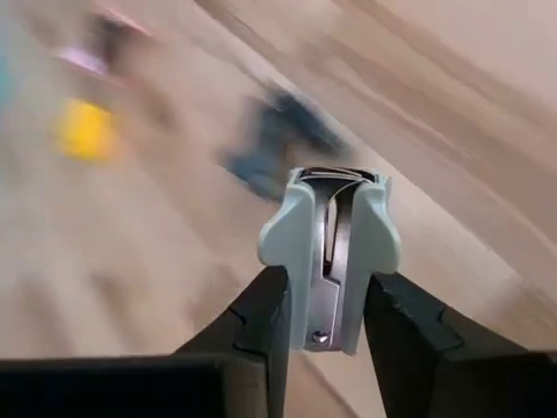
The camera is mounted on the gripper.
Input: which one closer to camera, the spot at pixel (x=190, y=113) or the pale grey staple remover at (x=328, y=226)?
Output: Closer: the pale grey staple remover at (x=328, y=226)
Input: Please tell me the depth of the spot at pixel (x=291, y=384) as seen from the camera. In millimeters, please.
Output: The camera is 177 mm from the spot at pixel (x=291, y=384).
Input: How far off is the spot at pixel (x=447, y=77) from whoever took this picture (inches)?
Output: Roughly 6.3 in.
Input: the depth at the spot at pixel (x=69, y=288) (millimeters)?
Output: It's about 271 mm away.
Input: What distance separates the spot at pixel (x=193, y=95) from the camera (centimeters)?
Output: 23.5 cm from the camera.
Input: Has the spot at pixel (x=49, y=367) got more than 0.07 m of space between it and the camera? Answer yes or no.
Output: No.
